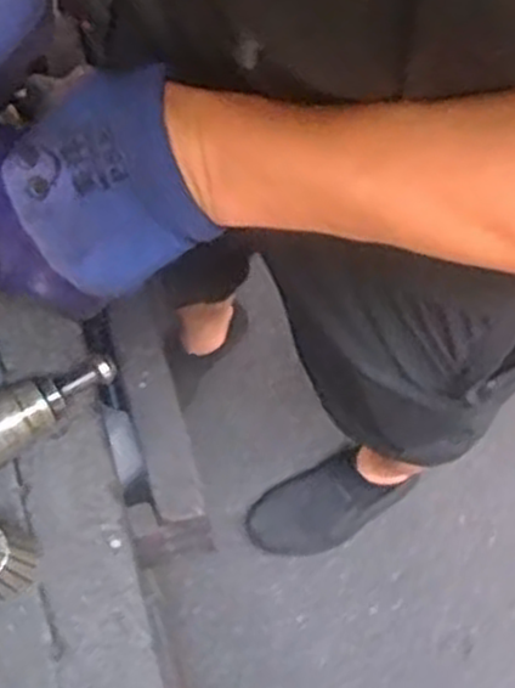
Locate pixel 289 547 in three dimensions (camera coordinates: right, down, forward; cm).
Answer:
(4.1, 26.2, 118.0)

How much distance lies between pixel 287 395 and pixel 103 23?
0.826 m

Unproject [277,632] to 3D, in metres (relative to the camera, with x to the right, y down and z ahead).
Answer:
(0.025, 0.364, 1.152)

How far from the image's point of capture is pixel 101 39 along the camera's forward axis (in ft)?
1.698

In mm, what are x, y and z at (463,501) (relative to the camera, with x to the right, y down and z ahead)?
(270, 207, 1213)

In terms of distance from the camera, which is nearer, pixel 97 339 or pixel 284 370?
pixel 97 339

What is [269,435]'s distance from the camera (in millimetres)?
1257

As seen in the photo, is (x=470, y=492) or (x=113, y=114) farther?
(x=470, y=492)

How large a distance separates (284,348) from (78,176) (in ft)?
3.067

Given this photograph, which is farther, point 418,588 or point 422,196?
point 418,588

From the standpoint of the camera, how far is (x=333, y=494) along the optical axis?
3.844 feet

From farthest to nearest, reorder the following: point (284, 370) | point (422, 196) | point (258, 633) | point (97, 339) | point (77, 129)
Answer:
point (284, 370) > point (258, 633) > point (97, 339) > point (77, 129) > point (422, 196)

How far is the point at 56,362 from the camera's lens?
1.427 feet

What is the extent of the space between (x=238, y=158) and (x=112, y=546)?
0.577 ft

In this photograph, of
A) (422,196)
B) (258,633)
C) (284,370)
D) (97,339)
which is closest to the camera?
(422,196)

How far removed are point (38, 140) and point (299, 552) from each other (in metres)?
0.876

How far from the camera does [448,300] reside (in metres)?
0.538

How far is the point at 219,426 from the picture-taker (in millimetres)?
1284

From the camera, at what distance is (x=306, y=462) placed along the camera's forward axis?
1215 millimetres

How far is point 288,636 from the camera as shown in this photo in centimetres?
115.2

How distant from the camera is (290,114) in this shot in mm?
378

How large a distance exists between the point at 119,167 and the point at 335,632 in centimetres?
89.4

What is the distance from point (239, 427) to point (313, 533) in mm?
189
